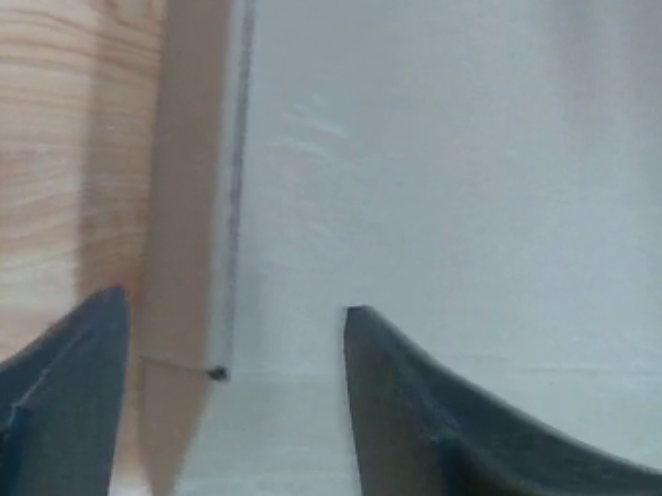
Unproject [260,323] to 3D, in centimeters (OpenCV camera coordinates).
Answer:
(-2.0, 2.1, 21.8)

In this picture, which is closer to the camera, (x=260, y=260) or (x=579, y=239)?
(x=260, y=260)

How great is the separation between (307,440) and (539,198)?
120mm

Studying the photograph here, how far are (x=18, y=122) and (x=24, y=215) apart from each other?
3.1 centimetres

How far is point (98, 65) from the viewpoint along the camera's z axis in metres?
0.256

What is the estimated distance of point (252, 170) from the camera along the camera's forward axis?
0.219 meters

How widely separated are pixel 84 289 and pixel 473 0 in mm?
167

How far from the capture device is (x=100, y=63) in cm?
25.6

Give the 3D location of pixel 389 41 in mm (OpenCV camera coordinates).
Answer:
(18, -67, 248)

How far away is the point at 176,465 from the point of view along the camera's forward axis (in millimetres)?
225

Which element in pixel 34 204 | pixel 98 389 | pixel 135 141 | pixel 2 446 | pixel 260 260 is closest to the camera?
pixel 2 446

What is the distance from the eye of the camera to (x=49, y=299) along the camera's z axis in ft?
0.801

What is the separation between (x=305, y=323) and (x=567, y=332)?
0.361 ft

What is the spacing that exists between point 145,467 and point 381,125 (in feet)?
0.462

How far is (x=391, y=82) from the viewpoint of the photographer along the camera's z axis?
0.812 ft

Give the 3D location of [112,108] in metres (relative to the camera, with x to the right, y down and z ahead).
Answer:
(-0.076, -0.049, 0.258)

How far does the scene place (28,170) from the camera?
0.241m

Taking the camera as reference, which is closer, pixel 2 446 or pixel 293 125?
pixel 2 446

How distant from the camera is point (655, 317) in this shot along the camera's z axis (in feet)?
1.031

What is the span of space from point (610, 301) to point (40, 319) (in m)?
0.207

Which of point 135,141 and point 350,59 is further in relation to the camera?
point 135,141

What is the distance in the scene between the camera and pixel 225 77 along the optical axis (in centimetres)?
21.9

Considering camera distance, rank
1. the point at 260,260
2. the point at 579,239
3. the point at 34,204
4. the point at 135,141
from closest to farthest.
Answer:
the point at 260,260, the point at 34,204, the point at 135,141, the point at 579,239
